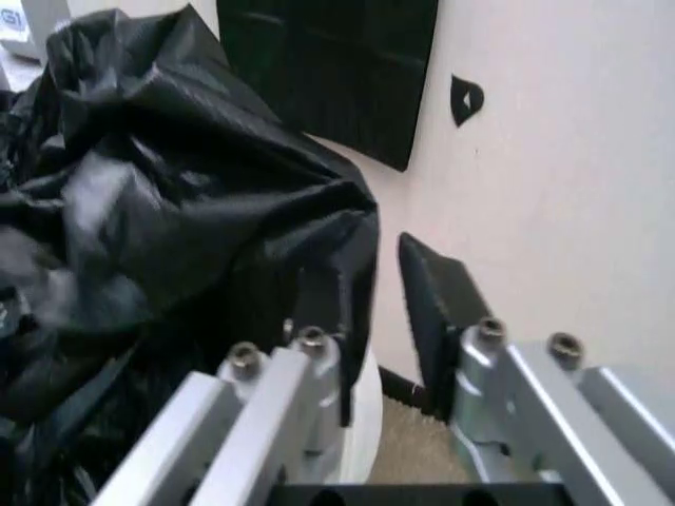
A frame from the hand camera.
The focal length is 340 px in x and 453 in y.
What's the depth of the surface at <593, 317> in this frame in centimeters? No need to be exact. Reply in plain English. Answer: It's roughly 49 cm from the lens.
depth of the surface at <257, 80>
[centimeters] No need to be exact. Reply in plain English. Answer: Looks like 52 cm.
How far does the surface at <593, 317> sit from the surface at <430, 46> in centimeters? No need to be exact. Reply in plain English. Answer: Somewhere around 37 cm.
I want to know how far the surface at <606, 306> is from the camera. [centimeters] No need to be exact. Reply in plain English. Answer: It's 48 cm away.
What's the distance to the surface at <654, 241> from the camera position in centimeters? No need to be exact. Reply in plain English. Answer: Close to 42 cm.
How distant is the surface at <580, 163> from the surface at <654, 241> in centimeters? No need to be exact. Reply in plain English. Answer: Somewhere around 12 cm.
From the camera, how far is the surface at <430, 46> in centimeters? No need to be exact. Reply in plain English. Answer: Around 42 cm.
